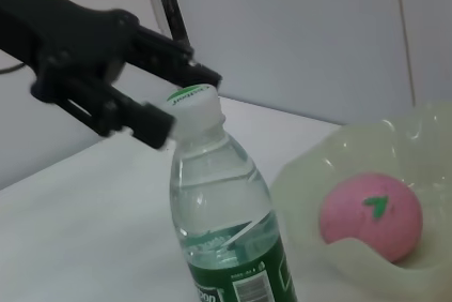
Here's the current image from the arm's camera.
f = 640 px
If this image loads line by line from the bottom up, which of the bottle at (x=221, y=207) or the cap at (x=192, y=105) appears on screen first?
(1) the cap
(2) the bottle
2
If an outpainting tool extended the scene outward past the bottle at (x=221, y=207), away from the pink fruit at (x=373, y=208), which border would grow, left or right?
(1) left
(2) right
1
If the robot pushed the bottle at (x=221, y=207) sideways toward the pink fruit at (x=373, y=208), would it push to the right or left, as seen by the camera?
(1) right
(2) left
1
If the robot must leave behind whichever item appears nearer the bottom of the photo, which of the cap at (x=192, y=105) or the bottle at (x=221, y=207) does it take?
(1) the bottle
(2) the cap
2
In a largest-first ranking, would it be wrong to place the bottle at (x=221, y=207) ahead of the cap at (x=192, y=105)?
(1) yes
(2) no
2
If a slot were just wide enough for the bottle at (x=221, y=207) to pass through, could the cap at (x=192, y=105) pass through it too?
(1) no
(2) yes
2
